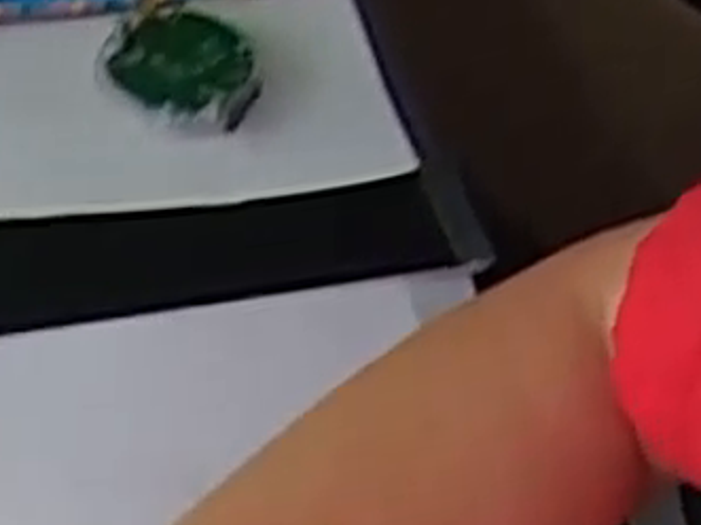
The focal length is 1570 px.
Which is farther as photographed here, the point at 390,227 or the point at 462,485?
the point at 390,227

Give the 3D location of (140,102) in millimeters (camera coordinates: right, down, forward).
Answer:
(-74, -57, 551)

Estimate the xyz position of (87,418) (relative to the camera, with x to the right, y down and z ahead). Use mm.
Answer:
(-84, 50, 495)

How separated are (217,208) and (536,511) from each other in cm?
16.1

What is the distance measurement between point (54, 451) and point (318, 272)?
105 mm

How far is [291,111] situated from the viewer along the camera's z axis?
0.564 metres

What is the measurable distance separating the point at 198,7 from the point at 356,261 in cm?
13.3

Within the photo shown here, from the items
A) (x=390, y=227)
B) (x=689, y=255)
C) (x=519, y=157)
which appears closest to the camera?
(x=689, y=255)

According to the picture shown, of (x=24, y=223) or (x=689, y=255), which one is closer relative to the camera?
(x=689, y=255)

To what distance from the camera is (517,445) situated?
439mm

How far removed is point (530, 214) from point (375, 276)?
399 millimetres

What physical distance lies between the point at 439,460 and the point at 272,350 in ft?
0.326

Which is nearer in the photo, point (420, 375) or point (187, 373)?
point (420, 375)

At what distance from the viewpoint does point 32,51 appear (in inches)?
22.47

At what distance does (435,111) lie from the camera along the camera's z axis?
0.871 meters

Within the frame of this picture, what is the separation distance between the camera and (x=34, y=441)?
0.489 metres

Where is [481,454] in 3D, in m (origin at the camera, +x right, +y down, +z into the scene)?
(0.035, 0.052, 0.435)

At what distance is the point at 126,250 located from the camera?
519 mm

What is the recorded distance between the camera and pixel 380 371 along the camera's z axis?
456mm

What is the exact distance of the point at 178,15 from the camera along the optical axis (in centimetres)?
59.1

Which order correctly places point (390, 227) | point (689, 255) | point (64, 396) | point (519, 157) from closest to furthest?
point (689, 255)
point (64, 396)
point (390, 227)
point (519, 157)

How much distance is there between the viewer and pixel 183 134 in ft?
1.805

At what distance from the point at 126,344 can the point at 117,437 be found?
0.030 metres
